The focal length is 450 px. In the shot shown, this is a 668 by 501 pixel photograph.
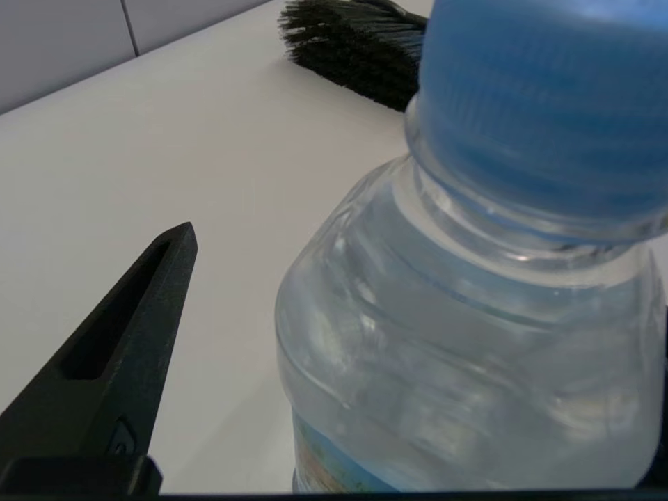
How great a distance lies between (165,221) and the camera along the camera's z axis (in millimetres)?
252

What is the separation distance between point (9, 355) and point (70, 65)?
24.5cm

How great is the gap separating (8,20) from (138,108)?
3.61 inches

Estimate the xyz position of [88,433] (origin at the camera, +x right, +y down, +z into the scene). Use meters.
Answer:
(-0.035, 0.026, 0.064)

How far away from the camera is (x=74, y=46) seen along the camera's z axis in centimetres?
33.7

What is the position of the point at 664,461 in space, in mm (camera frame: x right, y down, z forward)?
(55, 35, 73)

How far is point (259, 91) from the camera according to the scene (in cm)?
35.1

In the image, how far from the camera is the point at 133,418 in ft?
0.257

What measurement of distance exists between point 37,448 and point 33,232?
0.730 feet

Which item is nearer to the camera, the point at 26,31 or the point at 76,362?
the point at 76,362

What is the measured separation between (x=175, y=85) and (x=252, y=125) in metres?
0.085

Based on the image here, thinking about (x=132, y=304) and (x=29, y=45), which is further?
(x=29, y=45)

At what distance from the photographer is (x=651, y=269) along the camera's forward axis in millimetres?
240

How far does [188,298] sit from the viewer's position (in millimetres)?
219

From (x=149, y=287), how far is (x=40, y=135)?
0.274 metres

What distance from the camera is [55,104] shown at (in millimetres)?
325

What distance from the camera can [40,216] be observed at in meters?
0.251

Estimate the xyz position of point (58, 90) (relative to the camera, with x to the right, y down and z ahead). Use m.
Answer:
(-0.210, -0.122, 0.343)

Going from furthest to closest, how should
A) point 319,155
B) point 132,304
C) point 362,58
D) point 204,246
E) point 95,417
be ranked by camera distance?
point 362,58
point 319,155
point 204,246
point 132,304
point 95,417

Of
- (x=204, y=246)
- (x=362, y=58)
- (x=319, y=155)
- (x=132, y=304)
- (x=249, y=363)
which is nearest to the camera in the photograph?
(x=132, y=304)

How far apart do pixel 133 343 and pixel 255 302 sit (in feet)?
0.456

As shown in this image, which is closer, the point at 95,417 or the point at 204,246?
the point at 95,417

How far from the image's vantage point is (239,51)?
0.397 metres
